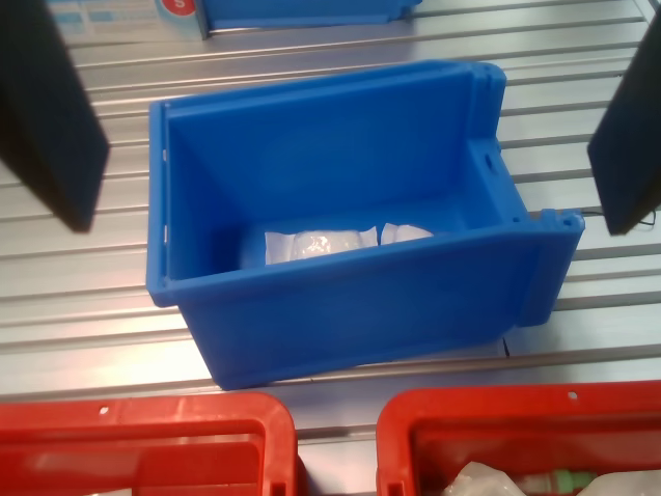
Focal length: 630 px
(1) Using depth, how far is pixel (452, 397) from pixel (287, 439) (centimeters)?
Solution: 8.4 centimeters.
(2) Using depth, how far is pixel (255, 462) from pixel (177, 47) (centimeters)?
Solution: 45.9 centimeters.
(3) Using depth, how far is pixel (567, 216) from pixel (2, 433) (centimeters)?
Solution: 31.2 centimeters.
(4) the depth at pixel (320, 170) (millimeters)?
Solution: 463 millimeters.
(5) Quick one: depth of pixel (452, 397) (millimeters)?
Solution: 318 millimeters.
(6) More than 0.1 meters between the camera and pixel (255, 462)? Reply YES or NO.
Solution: YES.
